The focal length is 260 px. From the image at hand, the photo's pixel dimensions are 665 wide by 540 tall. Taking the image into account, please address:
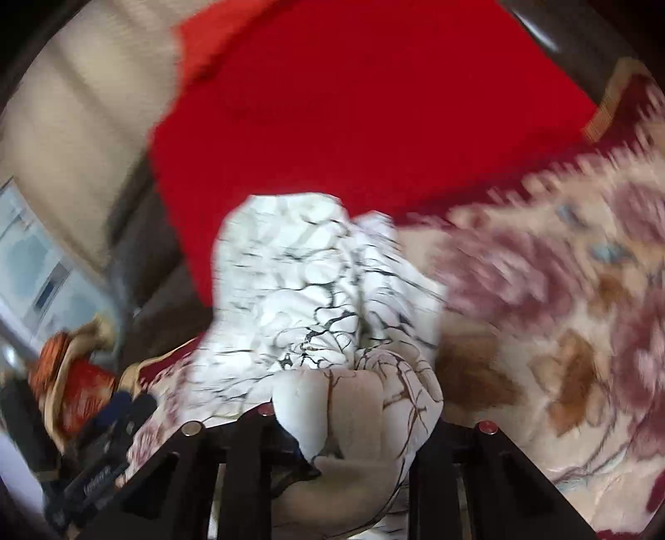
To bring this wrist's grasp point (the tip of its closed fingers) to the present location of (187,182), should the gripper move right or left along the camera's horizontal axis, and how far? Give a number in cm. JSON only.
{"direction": "left", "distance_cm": 33.0}

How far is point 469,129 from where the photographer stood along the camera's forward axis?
0.941 ft

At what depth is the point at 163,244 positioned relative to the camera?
1.788ft

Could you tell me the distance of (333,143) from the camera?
361 millimetres

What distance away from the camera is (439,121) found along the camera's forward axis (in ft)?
0.982

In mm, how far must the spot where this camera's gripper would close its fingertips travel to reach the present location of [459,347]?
108

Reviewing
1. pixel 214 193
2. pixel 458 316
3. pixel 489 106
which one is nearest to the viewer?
pixel 458 316

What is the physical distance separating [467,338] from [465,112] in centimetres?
33.9

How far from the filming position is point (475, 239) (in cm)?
24.2

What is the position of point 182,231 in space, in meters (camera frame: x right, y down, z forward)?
(-0.346, -0.137, 0.490)

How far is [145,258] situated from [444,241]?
2.486 feet

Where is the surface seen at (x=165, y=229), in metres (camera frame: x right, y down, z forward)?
(-0.431, -0.156, 0.526)

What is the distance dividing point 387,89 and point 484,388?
42.1 centimetres

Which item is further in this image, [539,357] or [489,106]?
[489,106]

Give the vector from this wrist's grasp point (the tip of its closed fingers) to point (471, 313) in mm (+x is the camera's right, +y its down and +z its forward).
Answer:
(113, -18, 65)

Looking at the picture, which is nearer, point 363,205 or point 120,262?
point 363,205

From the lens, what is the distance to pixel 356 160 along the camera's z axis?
35.8 cm

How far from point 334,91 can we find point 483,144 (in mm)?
254

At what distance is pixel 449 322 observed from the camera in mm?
198

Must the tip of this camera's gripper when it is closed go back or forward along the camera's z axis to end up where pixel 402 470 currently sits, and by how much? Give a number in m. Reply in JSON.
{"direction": "back", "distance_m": 0.065}

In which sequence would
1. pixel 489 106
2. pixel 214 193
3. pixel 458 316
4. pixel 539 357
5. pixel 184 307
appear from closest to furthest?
pixel 539 357 < pixel 458 316 < pixel 489 106 < pixel 214 193 < pixel 184 307

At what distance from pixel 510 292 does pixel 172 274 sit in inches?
27.73

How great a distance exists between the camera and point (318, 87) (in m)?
0.333

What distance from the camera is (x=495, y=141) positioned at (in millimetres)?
276

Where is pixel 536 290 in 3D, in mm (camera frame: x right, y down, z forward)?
(167, -1, 165)

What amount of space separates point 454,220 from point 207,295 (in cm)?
49.2
